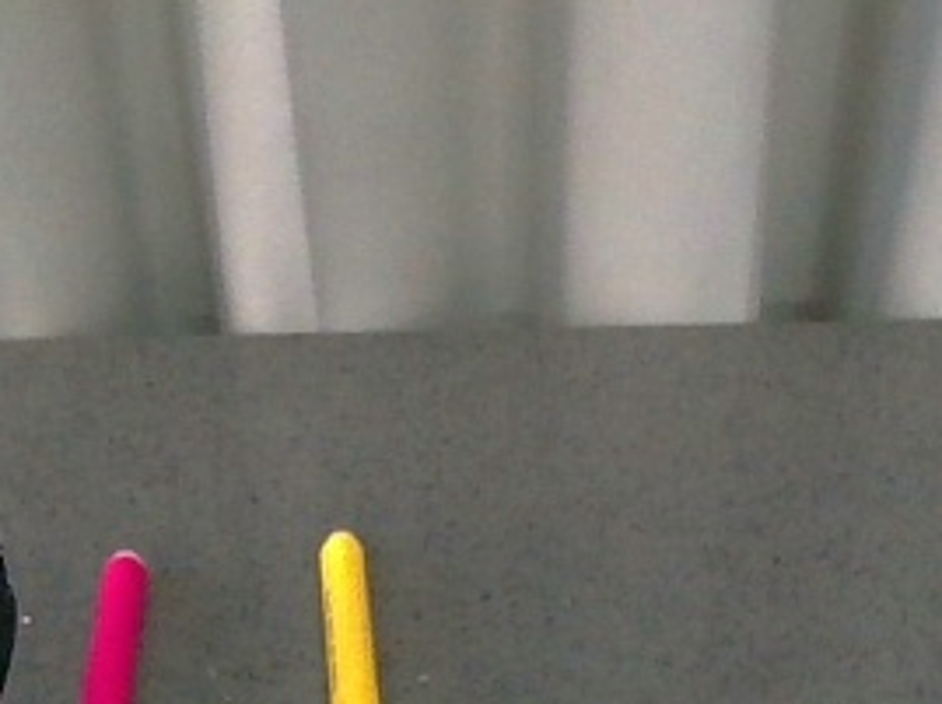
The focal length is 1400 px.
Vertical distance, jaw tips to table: 29.0 cm.
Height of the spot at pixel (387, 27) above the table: 14.9 cm.
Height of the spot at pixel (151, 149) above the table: 7.8 cm.
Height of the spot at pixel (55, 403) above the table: 0.0 cm.
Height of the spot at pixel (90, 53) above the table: 13.3 cm.
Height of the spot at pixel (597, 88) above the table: 11.6 cm.
